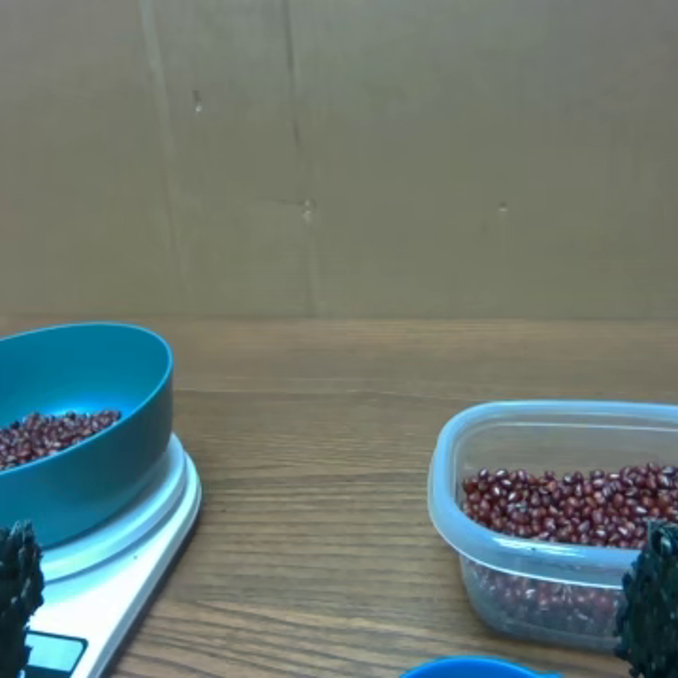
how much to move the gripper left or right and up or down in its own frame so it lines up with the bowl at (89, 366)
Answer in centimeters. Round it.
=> Left: 17 cm / down: 12 cm
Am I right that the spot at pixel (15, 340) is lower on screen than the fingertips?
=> No
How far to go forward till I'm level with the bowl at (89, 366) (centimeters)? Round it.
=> 29 cm
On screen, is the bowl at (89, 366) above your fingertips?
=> Yes
